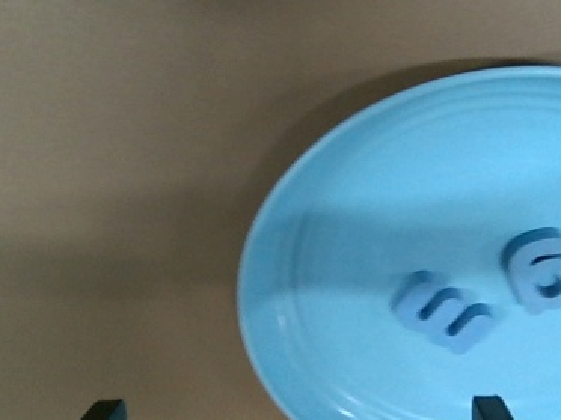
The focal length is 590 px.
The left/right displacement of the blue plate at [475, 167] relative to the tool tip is 5.9 centimeters to the right.
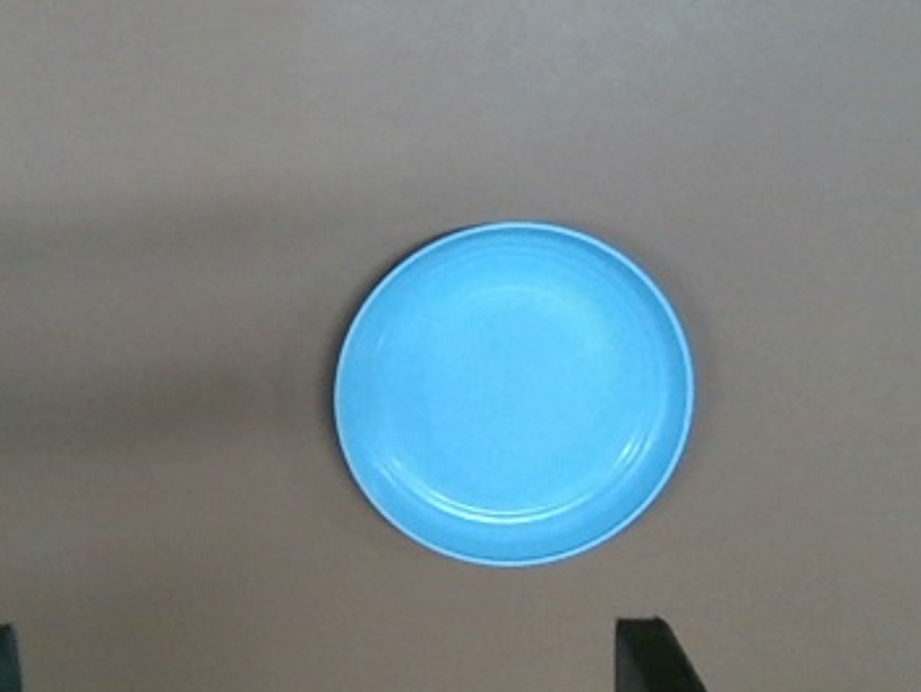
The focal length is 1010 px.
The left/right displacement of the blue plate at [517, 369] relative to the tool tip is 8.9 centimeters to the right.
